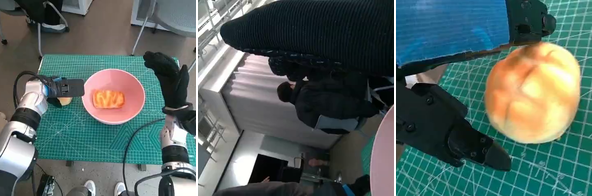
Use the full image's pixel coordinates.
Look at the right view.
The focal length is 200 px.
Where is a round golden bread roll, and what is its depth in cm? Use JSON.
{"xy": [533, 93], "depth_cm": 11.8}
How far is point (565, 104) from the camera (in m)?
0.120
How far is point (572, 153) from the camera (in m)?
0.143
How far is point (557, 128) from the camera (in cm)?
12.3
